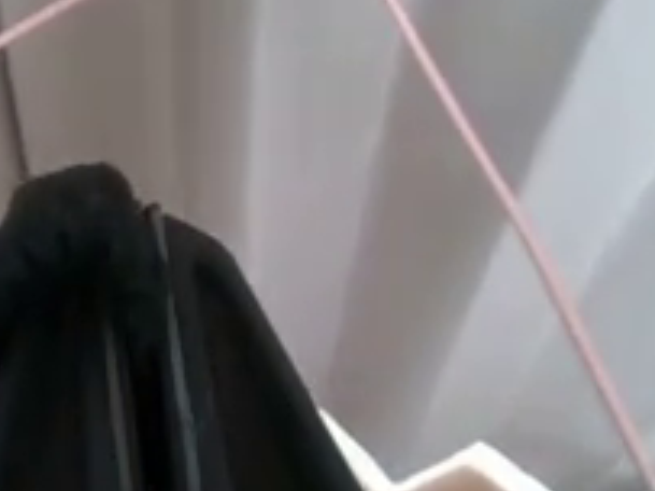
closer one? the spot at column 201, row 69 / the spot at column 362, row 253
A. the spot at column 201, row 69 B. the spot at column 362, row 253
A
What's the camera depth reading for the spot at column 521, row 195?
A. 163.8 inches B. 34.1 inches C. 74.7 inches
B
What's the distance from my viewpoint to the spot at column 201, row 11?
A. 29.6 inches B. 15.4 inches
A
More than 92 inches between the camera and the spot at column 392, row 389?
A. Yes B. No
B
